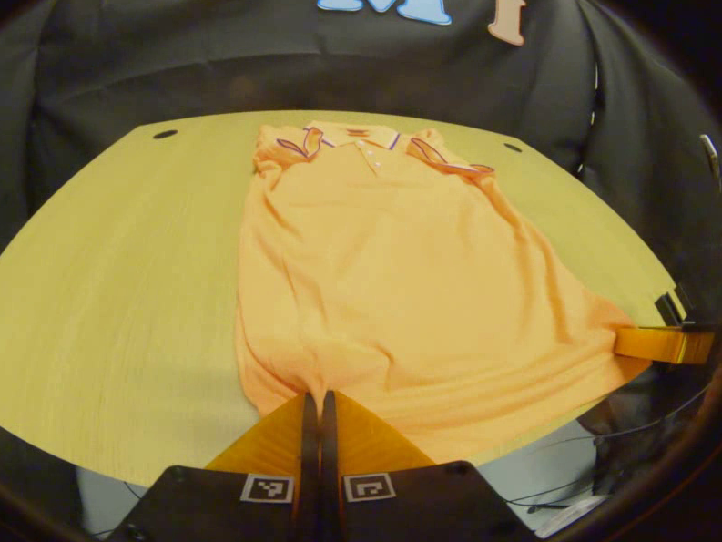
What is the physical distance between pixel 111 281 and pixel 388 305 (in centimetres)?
24.8

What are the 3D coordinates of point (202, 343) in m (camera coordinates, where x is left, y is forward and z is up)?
(0.108, 0.175, -0.059)

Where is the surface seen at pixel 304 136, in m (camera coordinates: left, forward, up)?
(0.083, 0.410, 0.243)

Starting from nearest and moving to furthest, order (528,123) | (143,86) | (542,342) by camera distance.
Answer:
(542,342) < (143,86) < (528,123)

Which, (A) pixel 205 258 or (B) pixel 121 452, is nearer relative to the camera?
(B) pixel 121 452

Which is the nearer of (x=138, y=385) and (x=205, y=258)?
(x=138, y=385)

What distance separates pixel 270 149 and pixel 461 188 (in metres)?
0.27

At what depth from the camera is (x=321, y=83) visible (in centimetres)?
62.5

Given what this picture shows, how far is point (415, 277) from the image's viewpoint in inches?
9.82

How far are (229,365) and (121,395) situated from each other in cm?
8.7

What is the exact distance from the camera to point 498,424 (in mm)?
158

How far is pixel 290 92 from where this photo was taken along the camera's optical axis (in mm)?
631

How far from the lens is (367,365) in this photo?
0.18 metres

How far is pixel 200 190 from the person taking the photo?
310 millimetres

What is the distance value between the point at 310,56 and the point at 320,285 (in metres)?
0.73

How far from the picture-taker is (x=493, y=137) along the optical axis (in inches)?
28.38

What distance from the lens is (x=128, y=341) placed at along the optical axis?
0.16 m

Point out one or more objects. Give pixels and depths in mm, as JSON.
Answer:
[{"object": "pale wooden table", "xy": [99, 295], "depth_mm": 178}, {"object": "orange short-sleeved knit polo shirt", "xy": [391, 286], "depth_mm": 238}]
